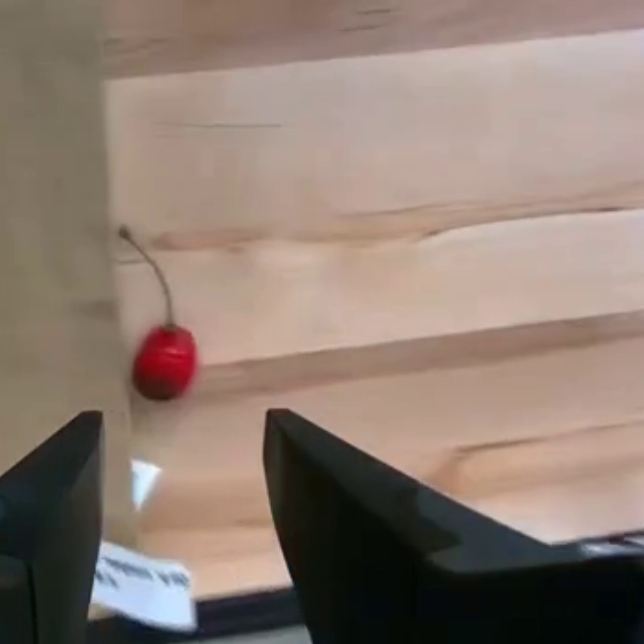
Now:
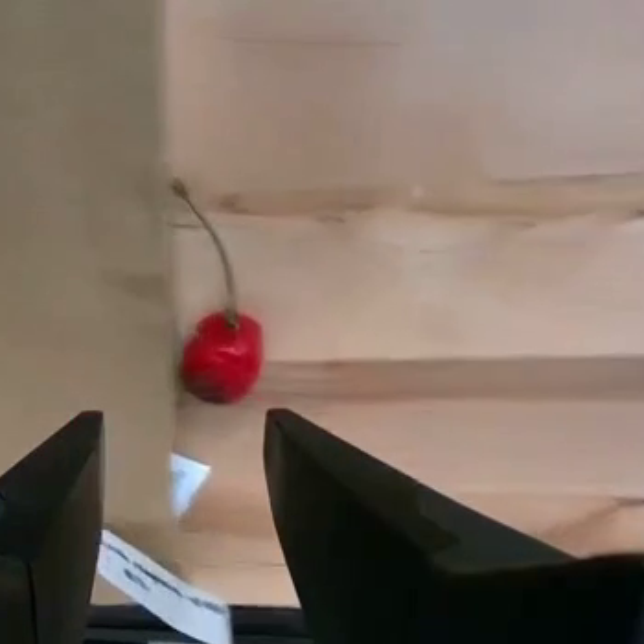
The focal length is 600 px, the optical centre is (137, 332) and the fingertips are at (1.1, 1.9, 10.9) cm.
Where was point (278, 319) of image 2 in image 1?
[203, 330]
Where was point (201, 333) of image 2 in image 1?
[149, 346]
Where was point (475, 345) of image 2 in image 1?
[345, 338]
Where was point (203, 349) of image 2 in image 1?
[153, 358]
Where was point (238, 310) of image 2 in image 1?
[176, 323]
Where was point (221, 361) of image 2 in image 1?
[170, 367]
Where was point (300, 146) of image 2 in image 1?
[209, 197]
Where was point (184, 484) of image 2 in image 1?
[140, 485]
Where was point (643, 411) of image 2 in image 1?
[462, 375]
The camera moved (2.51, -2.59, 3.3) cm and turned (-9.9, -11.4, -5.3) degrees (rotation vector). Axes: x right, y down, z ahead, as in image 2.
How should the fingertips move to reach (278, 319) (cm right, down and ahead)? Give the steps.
Match in image 1: (203, 330)
Lens distortion: small
With the camera's turn undone = (203, 330) rotated by (9.9, 11.4, 5.3) degrees = (335, 235)
Parallax in y = 235 - 319 = -84 px
Pixels from centre = 235 - 332 = -97 px
Depth = (focal length * move down - pixels from centre * move ahead) / parallax = (600 * (-2.59) - (-97) * 3.3) / (-84) = (-1554 - (-320.1)) / (-84) = -1233.9 / (-84) = 14.7 cm
Right of the camera = (x - centre x) * depth / focal length = (278 - 137) * 14.7 / 600 = 3.5 cm
Down from the camera = (y - centre y) * depth / focal length = (319 - 332) * 14.7 / 600 = -0.3 cm
Offset = (right, down, depth) - fingertips = (3.5, -0.3, 14.7) - (1.1, 1.9, 10.9) = (2.4, -2.2, 3.8) cm
Would the fingertips close on that exact spot? no
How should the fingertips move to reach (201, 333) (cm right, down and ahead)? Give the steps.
Match in image 1: (149, 346)
Lens distortion: small
With the camera's turn undone = (149, 346) rotated by (9.9, 11.4, 5.3) degrees = (275, 247)
Parallax in y = 247 - 333 = -86 px
Pixels from centre = 247 - 332 = -85 px
Depth = (focal length * move down - pixels from centre * move ahead) / parallax = (600 * (-2.59) - (-85) * 3.3) / (-86) = (-1554 - (-280.5)) / (-86) = -1273.5 / (-86) = 14.8 cm
Right of the camera = (x - centre x) * depth / focal length = (201 - 137) * 14.8 / 600 = 1.6 cm
Down from the camera = (y - centre y) * depth / focal length = (333 - 332) * 14.8 / 600 = 0.0 cm
Offset = (right, down, depth) - fingertips = (1.6, 0.0, 14.8) - (1.1, 1.9, 10.9) = (0.5, -1.9, 3.9) cm
Would the fingertips close on that exact spot? no
